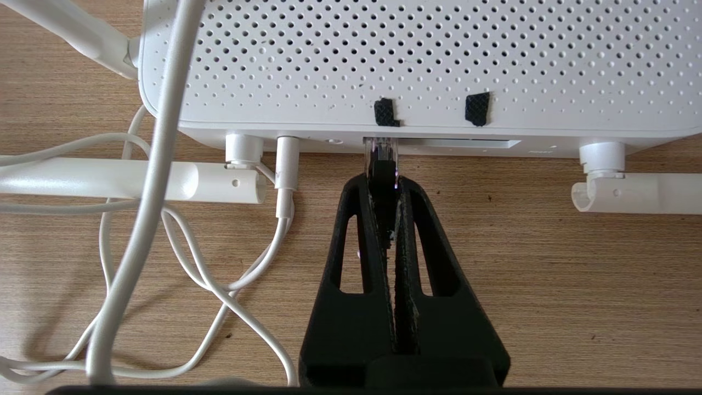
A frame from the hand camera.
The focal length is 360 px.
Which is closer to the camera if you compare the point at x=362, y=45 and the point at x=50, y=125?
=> the point at x=362, y=45
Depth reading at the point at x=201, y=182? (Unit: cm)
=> 12.8 cm
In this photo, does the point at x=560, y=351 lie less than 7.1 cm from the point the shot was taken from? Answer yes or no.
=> no
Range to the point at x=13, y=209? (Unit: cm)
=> 15.3 cm
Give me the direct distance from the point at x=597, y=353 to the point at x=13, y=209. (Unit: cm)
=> 25.4 cm
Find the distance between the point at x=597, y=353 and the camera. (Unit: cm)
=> 14.0 cm
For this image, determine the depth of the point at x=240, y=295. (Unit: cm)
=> 14.8 cm
